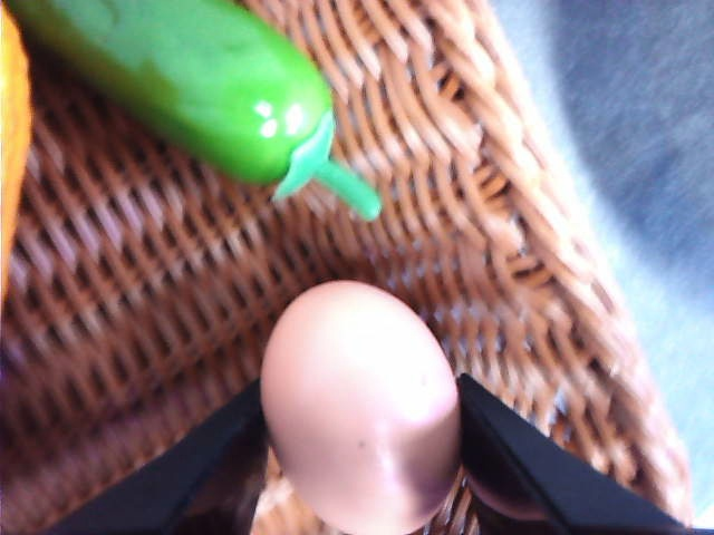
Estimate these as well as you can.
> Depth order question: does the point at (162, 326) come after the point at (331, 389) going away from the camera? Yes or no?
Yes.
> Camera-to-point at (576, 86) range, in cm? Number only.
18.5
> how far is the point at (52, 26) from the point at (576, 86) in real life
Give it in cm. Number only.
16.3
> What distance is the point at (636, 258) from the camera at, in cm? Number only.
19.6
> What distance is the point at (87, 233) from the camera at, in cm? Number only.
12.0
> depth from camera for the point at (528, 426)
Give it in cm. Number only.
9.8
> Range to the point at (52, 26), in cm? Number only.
9.7
